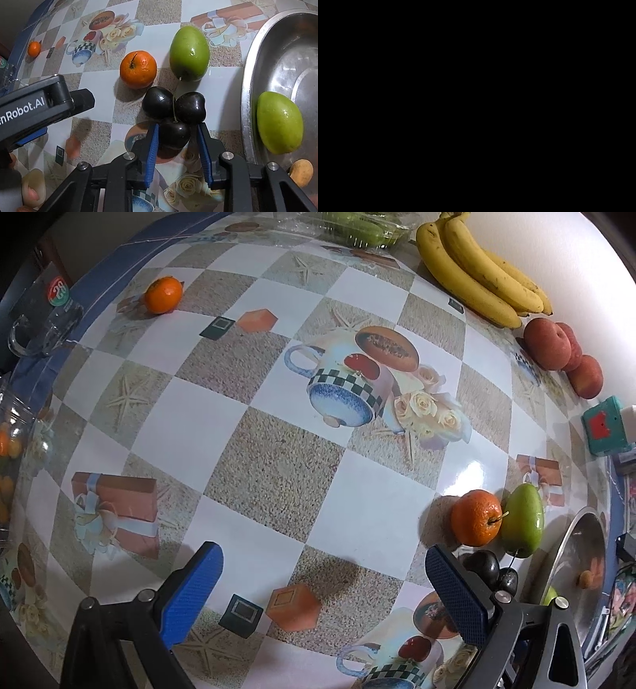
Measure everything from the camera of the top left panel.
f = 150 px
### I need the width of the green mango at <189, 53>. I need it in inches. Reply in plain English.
Maybe 1.4 inches.

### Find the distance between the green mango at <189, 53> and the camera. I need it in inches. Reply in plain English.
About 4.7 inches from the camera.

